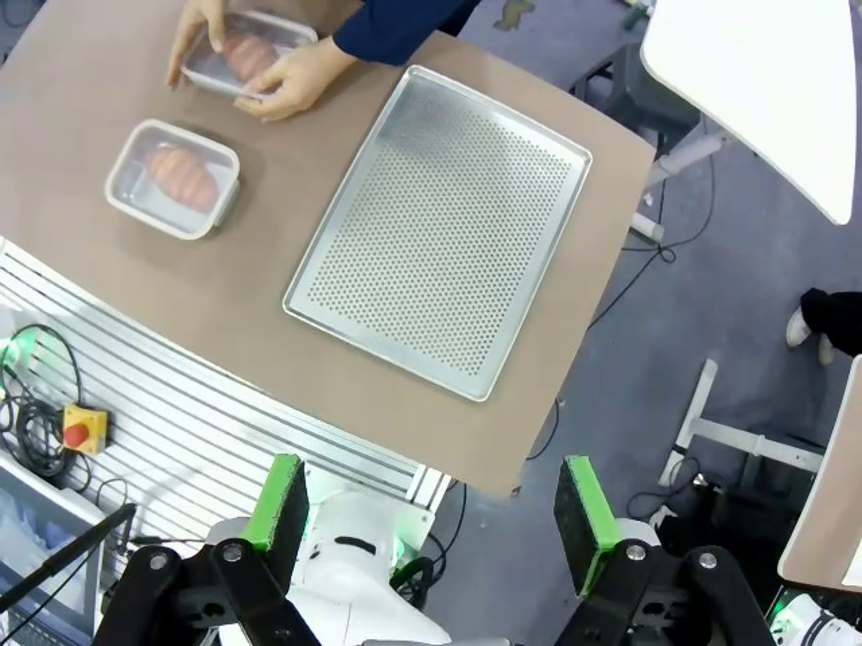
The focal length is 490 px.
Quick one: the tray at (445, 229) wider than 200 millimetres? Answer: yes
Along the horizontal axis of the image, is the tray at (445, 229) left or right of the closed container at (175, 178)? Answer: right
